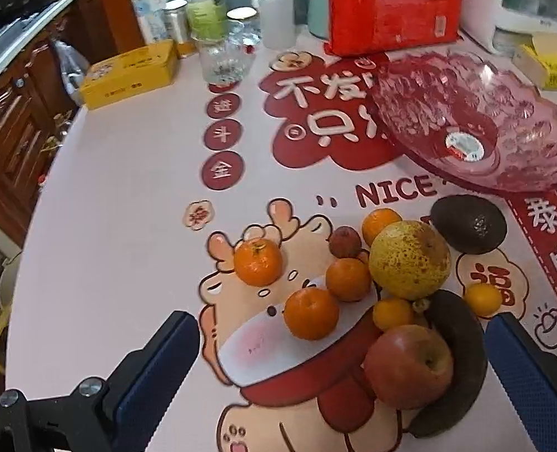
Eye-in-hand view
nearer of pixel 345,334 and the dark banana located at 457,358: the dark banana located at 457,358
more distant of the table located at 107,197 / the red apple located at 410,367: the table
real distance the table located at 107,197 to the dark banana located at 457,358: 438mm
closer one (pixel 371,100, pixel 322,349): pixel 322,349
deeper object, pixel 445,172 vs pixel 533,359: pixel 445,172
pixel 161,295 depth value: 330mm
